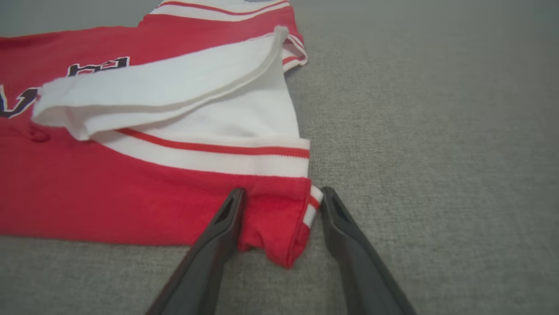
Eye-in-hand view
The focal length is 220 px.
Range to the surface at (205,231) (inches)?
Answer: It's about 3.1 inches away.
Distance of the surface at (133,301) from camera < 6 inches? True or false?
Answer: True.
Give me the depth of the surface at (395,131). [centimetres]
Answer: Approximately 11.9 centimetres.
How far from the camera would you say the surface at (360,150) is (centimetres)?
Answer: It's about 11.3 centimetres away.
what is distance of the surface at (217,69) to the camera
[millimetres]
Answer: Roughly 113 millimetres.
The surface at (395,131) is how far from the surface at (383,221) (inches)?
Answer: It's about 2.2 inches.
